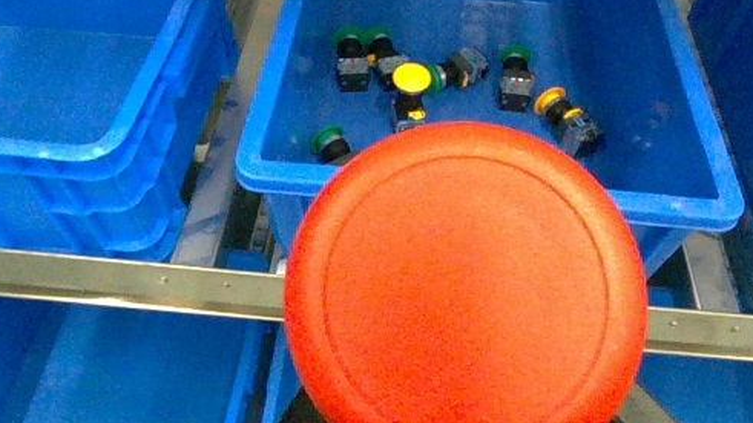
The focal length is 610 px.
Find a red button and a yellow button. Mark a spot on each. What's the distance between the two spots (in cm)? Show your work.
Red button: at (463, 301), depth ≈ 6.3 cm
Yellow button: at (411, 78), depth ≈ 64.3 cm
Gap in the image plane ≈ 12.4 cm
Depth gap = 64.3 − 6.3 = 58.0 cm
Total distance = √(gap in the image plane² + depth gap²) = √(12.4² + 58.0²) = 59.3 cm
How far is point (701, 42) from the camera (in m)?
0.708
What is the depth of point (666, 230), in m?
0.431
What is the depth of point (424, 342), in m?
0.063
